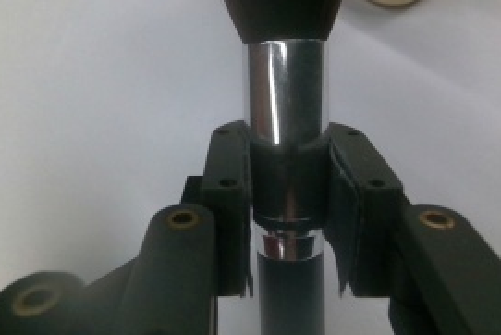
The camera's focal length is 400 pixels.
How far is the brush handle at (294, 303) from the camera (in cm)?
9.2
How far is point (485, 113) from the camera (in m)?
0.21
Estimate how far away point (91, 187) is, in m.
0.20
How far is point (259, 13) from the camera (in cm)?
8.4
